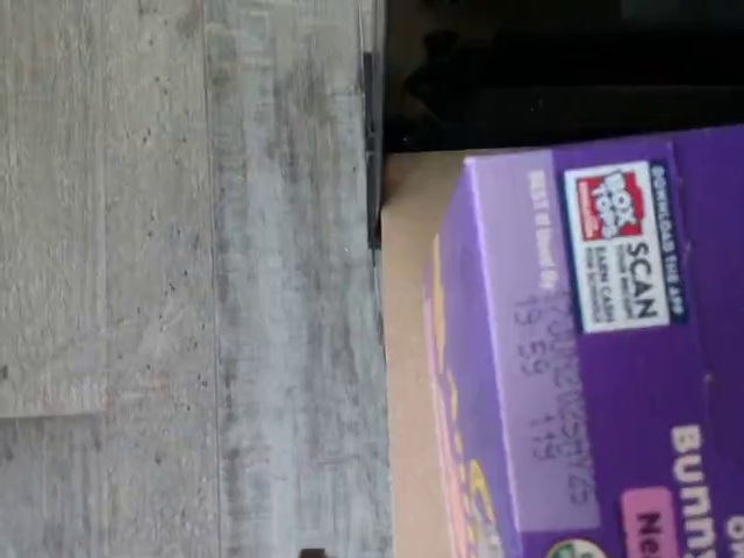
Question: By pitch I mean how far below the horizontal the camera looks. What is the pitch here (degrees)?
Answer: 83

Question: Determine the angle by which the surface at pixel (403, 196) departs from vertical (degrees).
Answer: 85

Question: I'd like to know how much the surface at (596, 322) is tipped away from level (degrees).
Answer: 5

